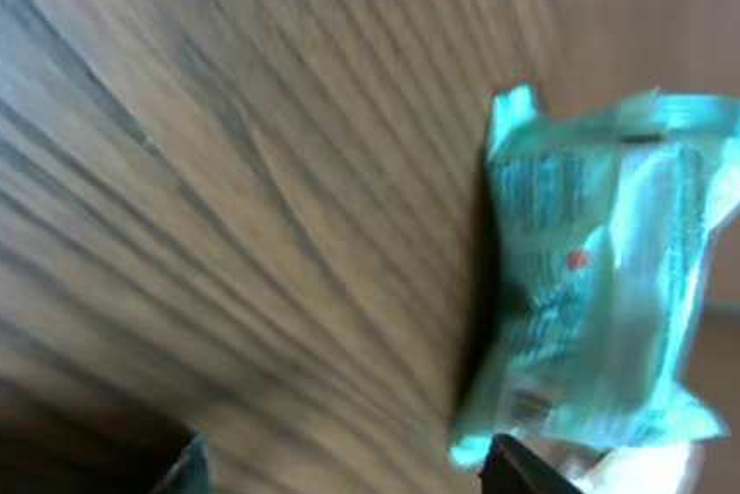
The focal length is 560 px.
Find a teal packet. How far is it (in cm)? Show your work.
Position in the image: (604, 262)
Edges: (607, 449), (649, 93)
Span in pixels = √((649 − 607)² + (449 − 93)²) = 358 px
True span ≈ 10.0 cm
Depth = focal length × true span / span in pixels = 560 × 10.0 / 358 = 15.6 cm
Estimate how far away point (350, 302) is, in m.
0.134
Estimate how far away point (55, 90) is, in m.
0.068
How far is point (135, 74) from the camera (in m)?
0.077
